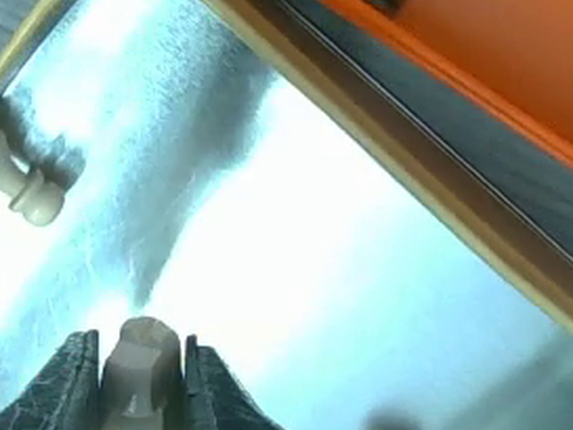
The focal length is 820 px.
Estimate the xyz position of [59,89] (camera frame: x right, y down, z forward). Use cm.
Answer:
(-5.2, -2.9, 18.3)

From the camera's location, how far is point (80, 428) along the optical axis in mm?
95

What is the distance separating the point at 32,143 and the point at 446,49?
3.75 inches

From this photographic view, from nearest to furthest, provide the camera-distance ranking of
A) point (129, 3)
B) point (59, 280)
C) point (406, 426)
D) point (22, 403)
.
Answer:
point (22, 403) < point (129, 3) < point (59, 280) < point (406, 426)

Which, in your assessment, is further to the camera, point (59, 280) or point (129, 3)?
point (59, 280)

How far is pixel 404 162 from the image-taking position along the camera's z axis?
0.143 meters

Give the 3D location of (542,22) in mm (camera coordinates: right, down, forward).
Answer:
(53, -41, 187)

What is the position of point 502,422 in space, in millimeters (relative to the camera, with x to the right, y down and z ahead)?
(57, 56, 227)

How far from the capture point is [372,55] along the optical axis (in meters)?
0.188

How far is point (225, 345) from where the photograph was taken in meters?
0.213

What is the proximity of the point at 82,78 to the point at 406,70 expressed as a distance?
0.237ft

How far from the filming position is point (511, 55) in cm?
18.9

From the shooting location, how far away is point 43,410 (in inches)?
3.96

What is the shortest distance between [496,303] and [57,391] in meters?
0.132

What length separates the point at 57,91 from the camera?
183 millimetres

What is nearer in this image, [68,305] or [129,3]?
[129,3]

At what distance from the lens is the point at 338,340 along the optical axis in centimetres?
21.5

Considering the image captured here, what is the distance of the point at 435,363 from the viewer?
0.717 feet

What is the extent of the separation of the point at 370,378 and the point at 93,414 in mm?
115

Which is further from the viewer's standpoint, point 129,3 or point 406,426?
point 406,426

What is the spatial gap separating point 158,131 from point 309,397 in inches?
3.28

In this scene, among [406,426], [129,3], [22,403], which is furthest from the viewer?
[406,426]

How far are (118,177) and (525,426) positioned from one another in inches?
5.00
